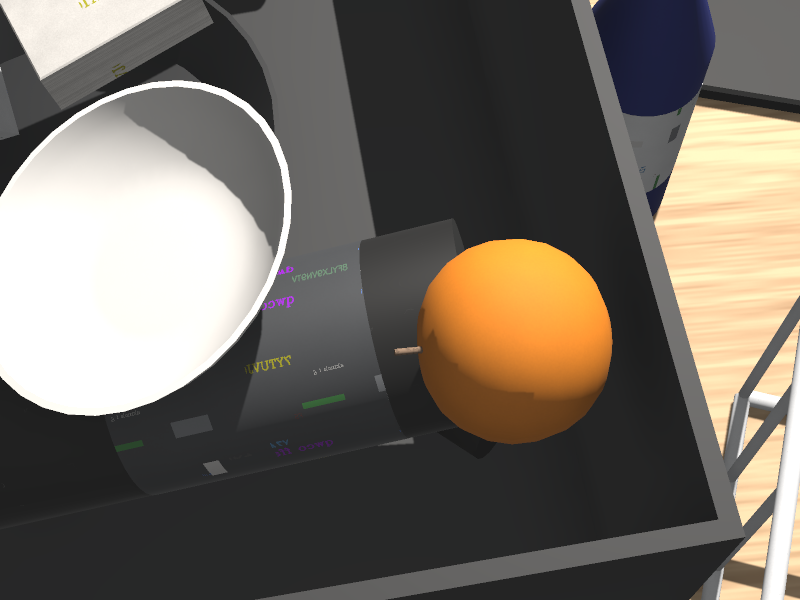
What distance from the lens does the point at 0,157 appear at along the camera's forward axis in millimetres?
718

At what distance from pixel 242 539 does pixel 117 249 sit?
0.554ft

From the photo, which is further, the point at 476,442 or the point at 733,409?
the point at 733,409

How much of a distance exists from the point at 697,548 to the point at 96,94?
469 mm

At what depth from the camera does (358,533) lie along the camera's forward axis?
0.627 metres

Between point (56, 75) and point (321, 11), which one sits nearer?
point (56, 75)

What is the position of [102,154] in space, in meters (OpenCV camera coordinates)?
(-0.129, -0.063, 0.552)

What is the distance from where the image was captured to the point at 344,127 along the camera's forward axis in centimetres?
72.8

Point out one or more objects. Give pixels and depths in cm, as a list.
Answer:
- bowl (138, 246): 53.9 cm

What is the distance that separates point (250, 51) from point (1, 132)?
0.140 metres

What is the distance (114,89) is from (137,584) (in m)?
0.288

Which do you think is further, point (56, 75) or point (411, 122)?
point (411, 122)

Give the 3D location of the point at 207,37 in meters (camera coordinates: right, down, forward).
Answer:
(-0.109, -0.149, 0.722)

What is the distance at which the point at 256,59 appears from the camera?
0.695 m

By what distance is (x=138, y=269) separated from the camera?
53.4cm

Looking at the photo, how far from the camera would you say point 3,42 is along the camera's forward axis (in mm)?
741

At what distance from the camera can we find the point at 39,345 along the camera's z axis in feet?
1.722

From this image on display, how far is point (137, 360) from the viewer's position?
0.514m
